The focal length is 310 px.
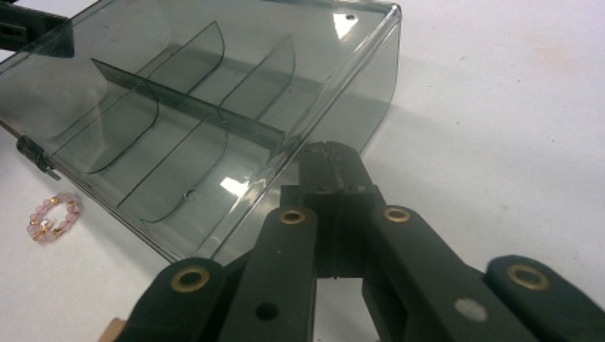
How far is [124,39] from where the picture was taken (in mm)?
206

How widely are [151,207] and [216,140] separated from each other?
4.6 centimetres

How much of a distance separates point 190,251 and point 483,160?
124 millimetres

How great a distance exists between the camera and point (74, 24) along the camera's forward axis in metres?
0.183

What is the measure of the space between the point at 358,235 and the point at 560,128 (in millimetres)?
114

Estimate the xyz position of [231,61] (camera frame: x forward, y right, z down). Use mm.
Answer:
(207, -47, -73)

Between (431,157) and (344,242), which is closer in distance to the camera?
(344,242)

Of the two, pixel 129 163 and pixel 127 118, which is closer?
pixel 129 163

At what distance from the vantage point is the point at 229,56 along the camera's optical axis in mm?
209

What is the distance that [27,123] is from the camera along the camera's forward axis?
0.592 ft

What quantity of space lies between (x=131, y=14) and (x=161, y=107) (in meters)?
0.071

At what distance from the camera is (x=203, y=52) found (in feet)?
0.708

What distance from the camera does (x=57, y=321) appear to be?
0.126m

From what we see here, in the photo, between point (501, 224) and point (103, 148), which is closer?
point (501, 224)

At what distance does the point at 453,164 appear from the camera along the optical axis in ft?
0.432

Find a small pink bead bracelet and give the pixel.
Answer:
(54, 217)

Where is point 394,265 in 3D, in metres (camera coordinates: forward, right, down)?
(0.060, 0.018, 0.018)

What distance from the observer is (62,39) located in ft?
0.588
